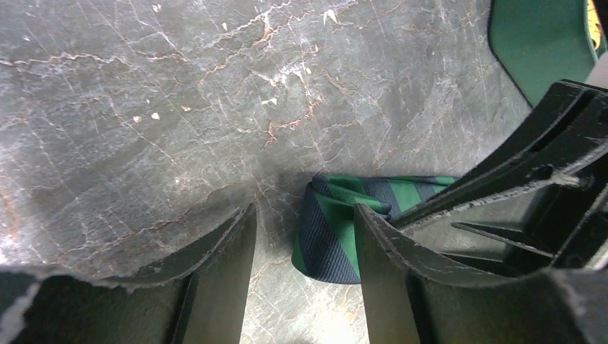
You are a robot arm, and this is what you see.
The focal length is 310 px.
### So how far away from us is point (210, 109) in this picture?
14.5 centimetres

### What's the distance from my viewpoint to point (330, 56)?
19.2 centimetres

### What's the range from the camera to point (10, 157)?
10.2 centimetres

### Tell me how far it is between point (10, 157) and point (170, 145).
5.1 centimetres

